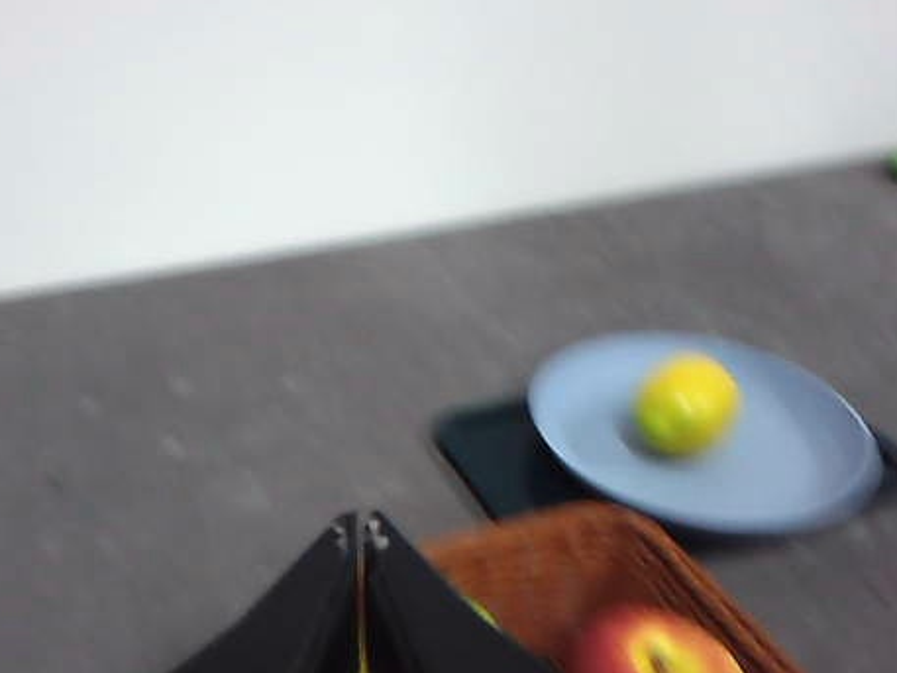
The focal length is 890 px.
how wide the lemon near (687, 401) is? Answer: That'd be about 2.5 in.
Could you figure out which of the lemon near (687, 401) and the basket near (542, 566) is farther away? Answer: The lemon sits farther back.
